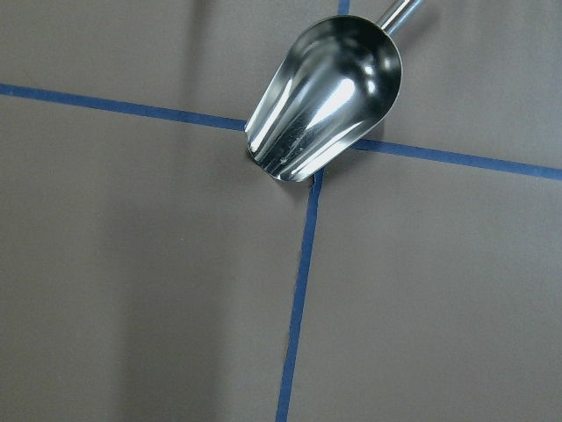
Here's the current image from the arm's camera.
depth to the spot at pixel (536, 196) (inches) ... 15
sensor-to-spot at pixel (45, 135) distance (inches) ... 14
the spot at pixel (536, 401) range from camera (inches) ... 15
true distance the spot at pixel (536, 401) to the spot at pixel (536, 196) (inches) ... 7
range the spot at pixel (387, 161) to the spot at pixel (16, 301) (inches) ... 14
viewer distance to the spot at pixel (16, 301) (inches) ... 14
